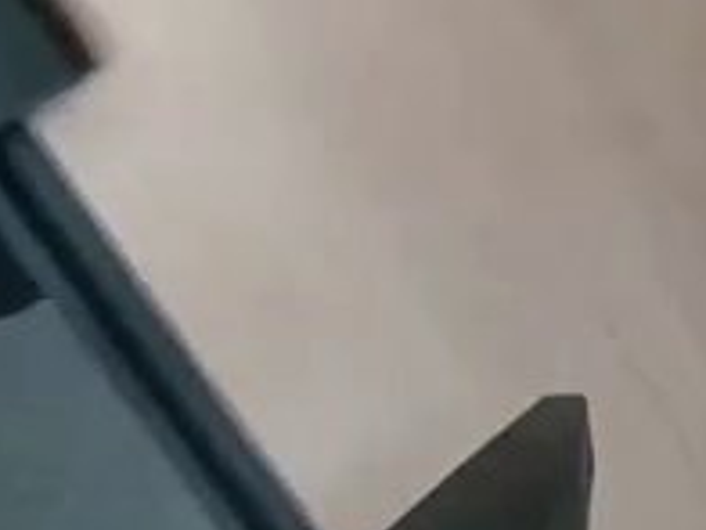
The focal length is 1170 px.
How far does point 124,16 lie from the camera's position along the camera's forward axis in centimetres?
16.1

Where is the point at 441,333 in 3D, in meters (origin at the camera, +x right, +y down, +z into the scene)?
(0.012, 0.009, 0.158)

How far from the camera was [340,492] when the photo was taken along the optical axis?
18.2 centimetres

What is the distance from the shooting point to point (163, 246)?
0.580ft

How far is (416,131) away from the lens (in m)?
0.146

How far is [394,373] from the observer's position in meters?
0.166

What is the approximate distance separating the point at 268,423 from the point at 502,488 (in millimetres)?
102

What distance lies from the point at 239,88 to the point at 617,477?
2.81 inches

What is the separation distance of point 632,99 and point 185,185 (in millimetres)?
67

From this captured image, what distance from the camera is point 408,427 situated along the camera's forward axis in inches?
6.64

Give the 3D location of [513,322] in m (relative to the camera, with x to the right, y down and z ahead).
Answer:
(0.021, 0.008, 0.151)

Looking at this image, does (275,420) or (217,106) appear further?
(275,420)

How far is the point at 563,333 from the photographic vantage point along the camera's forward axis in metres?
0.148

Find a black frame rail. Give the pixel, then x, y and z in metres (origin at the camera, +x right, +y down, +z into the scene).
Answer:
(120,322), at (-0.034, 0.009, 0.188)

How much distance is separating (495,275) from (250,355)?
0.147 ft

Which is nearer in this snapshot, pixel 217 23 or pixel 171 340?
pixel 217 23

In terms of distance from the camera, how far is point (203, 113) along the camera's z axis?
16.2cm
